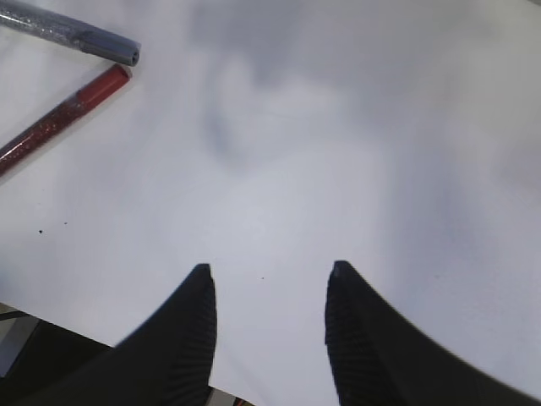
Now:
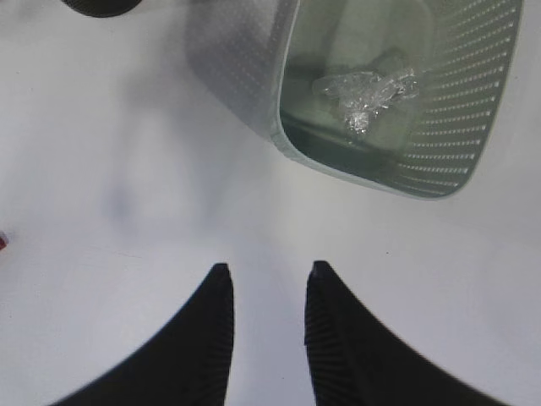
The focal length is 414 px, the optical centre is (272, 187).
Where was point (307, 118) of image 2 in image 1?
out of view
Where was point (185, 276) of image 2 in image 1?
[332, 141]
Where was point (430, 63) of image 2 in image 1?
out of view
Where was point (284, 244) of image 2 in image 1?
[465, 113]
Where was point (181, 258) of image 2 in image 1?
[329, 119]
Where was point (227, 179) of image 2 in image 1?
[400, 16]
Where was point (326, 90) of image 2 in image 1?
out of view
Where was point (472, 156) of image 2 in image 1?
out of view
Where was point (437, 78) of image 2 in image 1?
out of view
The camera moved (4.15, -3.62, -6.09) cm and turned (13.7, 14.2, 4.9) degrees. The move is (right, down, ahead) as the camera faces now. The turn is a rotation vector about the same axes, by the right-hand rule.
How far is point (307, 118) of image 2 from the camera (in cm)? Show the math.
In image 1: out of view, so can't triangulate
Depth ≈ 35.5 cm
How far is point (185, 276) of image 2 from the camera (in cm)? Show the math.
In image 1: (332, 141)
Lens distortion: small
With the camera's turn undone = (332, 141) rotated by (-13.7, -14.2, -4.9) degrees = (229, 240)
Shift in x = 229 − 185 = 44 px
Pixels from centre = 229 − 272 = -43 px
Depth = (focal length × move right − pixels from centre × move ahead) / shift = (414 × 4.15 − (-43) × (-6.09)) / 44 = (1718.1 − 261.87) / 44 = 1456.23 / 44 = 33.1 cm
